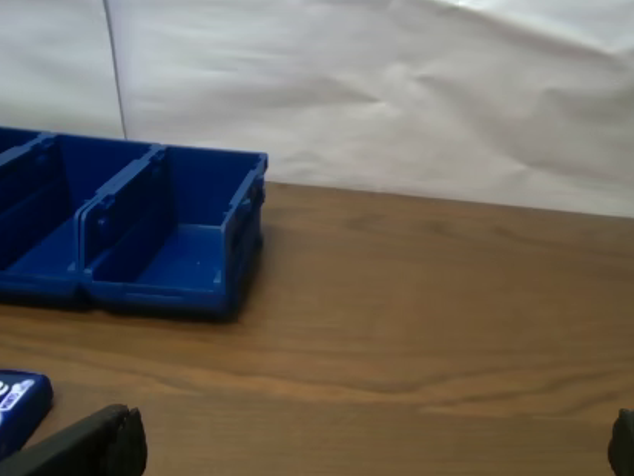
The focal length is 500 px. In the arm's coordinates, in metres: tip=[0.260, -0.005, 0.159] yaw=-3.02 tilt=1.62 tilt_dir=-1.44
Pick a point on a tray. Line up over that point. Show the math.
Tray: pixel (95, 220)
Spot straight below the gripper: below the image
Error right in the image ≈ -0.194 m
Error up in the image ≈ 0.208 m
Image right, in the arm's axes = (cos(yaw), sin(yaw)) = (cos(-3.02), sin(-3.02)) = (-0.993, -0.121)
Image up, in the arm's axes = (-sin(yaw), cos(yaw)) = (0.121, -0.993)
Move = error right * image right + error up * image up = -0.194 * (-0.993, -0.121) + 0.208 * (0.121, -0.993) = (0.218, -0.183) m
Target = tip + move = (0.260, -0.005) + (0.218, -0.183) = (0.478, -0.188) m
Length of the move = sqrt(0.218^2 + (-0.183)^2) = 0.285 m
Already lined up (within 0.02 m)? 0.285 >= 0.02, so no
